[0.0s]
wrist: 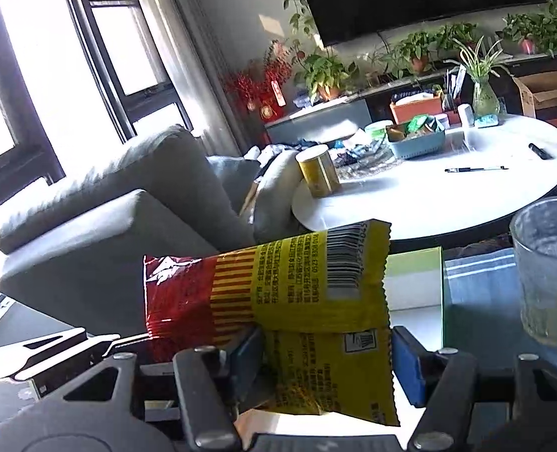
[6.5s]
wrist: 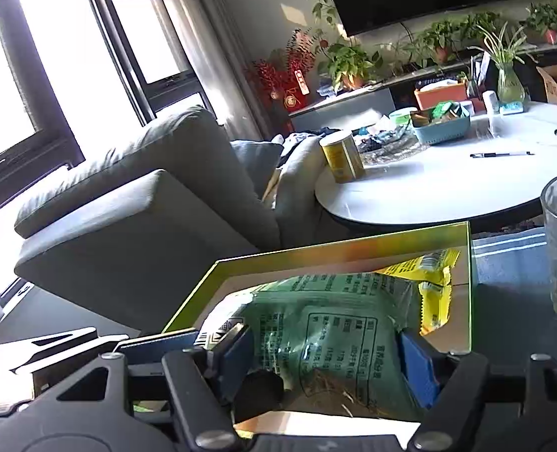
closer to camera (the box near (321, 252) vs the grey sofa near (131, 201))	the box
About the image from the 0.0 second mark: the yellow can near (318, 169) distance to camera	863 millimetres
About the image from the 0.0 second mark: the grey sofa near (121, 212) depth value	495 millimetres
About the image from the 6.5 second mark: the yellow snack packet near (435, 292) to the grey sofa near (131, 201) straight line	415 millimetres
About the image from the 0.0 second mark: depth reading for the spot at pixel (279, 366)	134 millimetres
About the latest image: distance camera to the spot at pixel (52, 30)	1253 millimetres
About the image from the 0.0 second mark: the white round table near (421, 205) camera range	663 millimetres
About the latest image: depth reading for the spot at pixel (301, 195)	829 millimetres
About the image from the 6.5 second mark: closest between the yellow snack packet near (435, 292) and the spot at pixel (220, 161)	the yellow snack packet near (435, 292)
